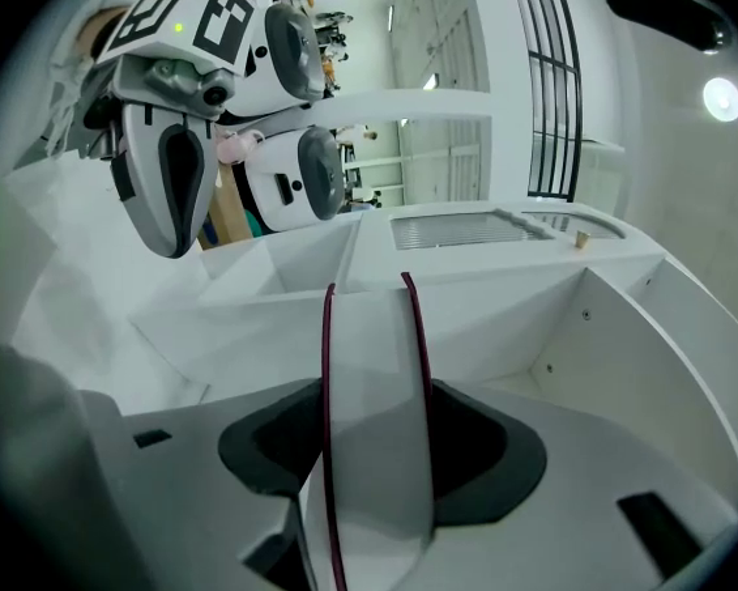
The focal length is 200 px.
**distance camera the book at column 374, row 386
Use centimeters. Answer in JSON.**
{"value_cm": 8.3}

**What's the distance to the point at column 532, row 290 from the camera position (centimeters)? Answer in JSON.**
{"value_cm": 19.8}

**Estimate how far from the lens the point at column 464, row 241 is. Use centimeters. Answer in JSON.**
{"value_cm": 26.0}

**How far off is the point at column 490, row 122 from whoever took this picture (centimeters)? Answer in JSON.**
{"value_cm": 118.7}

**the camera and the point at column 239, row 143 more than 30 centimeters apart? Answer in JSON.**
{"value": true}

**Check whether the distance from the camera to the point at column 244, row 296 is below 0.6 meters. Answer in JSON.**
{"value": true}

